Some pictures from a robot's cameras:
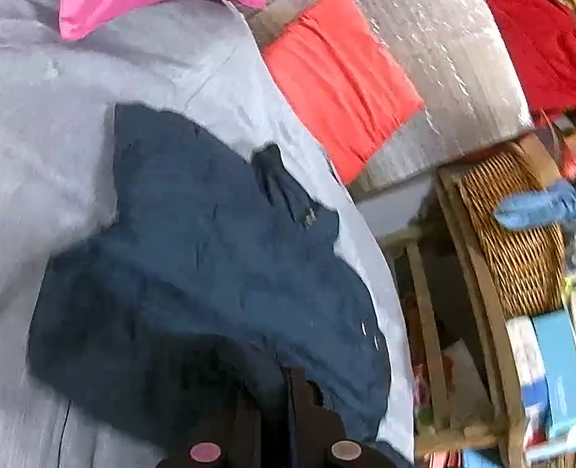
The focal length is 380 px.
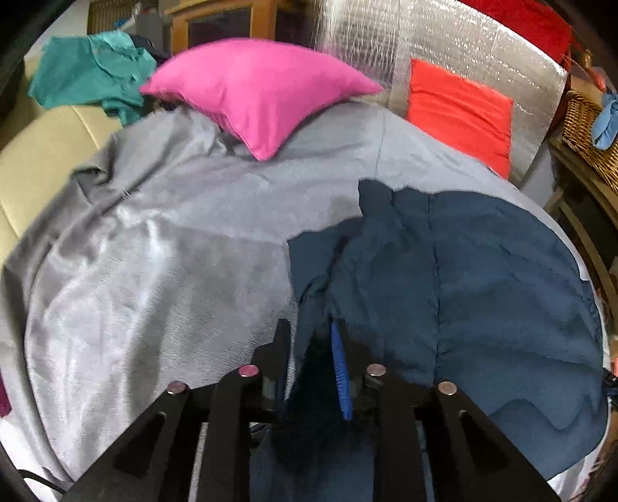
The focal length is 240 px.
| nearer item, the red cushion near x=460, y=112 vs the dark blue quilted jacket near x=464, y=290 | dark blue quilted jacket |
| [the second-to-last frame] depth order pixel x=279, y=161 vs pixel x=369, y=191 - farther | pixel x=369, y=191 |
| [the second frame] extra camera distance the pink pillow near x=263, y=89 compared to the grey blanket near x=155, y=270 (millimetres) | 71 |
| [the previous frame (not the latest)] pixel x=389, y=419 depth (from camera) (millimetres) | 590 |
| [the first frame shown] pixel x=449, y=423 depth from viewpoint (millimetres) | 858 |
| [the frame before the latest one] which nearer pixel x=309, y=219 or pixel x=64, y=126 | pixel x=64, y=126 |
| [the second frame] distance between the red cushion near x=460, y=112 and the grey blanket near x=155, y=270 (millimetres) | 858 |
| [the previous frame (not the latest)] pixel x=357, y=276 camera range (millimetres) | 582 |
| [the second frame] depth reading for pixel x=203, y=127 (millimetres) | 377 |
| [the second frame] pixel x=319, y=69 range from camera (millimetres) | 312 |
